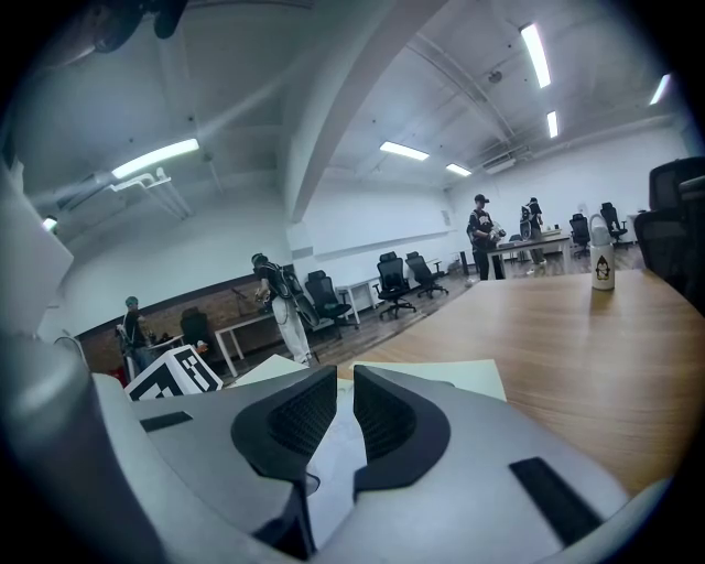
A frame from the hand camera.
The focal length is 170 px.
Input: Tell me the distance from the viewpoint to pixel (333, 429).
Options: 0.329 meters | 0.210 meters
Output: 0.210 meters
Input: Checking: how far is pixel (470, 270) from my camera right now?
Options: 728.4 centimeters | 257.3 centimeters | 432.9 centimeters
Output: 432.9 centimeters
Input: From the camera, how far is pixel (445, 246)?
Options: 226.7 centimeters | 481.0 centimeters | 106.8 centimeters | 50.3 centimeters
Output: 481.0 centimeters
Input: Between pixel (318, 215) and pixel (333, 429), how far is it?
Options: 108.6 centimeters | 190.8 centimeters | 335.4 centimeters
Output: 335.4 centimeters
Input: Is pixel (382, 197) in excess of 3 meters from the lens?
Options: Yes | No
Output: Yes
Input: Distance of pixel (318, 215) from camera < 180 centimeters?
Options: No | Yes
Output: No
